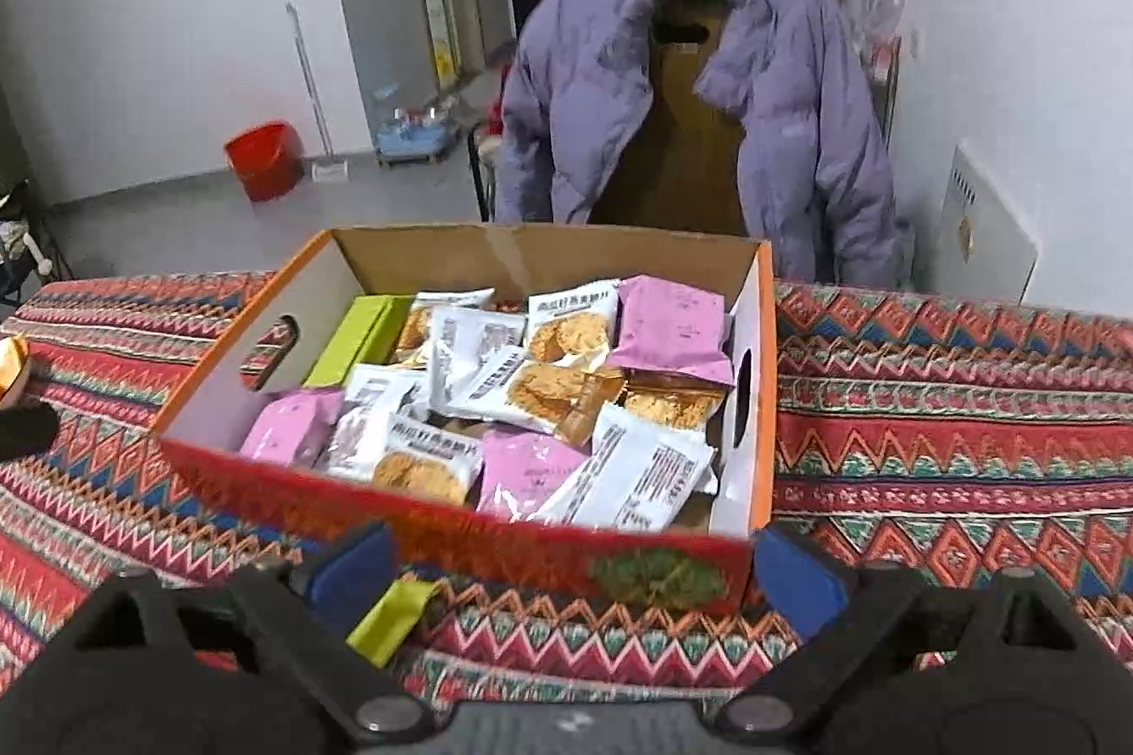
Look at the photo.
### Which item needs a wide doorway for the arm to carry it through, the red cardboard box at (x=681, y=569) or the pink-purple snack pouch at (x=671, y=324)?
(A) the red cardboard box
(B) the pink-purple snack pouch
A

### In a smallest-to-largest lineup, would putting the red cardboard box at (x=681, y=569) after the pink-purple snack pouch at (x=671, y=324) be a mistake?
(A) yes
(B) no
B

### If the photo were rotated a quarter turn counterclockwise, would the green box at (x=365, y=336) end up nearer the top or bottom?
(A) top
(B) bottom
B

